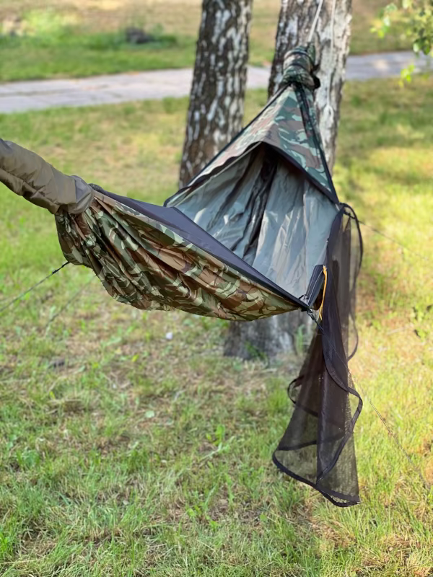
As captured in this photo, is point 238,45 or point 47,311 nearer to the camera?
point 47,311

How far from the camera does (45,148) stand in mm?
6520

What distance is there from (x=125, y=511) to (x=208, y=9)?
3.45 metres

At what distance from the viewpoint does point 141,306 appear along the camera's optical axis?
2152 millimetres

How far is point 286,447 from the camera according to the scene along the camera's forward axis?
2396 mm

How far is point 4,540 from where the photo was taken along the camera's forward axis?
2152 millimetres

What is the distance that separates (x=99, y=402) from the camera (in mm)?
2988

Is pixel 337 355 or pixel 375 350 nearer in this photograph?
pixel 337 355

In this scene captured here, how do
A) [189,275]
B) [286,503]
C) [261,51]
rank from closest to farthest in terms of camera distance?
[189,275], [286,503], [261,51]

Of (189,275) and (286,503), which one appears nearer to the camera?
(189,275)

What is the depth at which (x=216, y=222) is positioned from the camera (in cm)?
244

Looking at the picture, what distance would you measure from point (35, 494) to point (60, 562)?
329mm

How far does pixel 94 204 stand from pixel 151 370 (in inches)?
61.6

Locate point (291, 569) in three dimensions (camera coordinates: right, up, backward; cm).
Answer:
(25, -94, -213)

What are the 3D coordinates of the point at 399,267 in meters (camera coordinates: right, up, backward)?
(1.18, 0.13, -4.10)

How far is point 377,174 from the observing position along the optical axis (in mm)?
5840

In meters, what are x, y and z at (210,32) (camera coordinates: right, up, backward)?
(-0.04, 1.80, -4.47)

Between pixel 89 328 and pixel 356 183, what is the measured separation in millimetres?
3064

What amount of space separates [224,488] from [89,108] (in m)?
6.37

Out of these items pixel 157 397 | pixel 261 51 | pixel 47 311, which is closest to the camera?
pixel 157 397

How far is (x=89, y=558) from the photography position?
2156 mm

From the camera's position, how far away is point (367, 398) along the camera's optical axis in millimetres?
2691

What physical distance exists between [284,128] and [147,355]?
4.94ft
